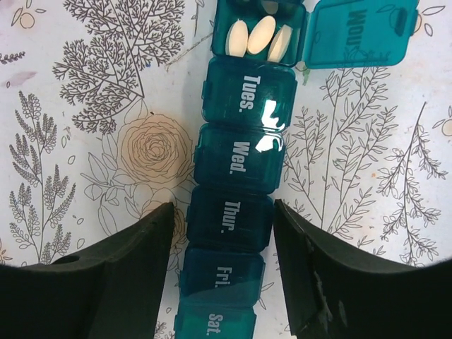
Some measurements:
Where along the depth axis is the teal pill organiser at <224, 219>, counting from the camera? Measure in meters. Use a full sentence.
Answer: In this image, the depth of the teal pill organiser at <224, 219> is roughly 0.13 meters.
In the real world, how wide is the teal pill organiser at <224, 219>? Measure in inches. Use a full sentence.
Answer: The real-world width of the teal pill organiser at <224, 219> is close to 1 inch.
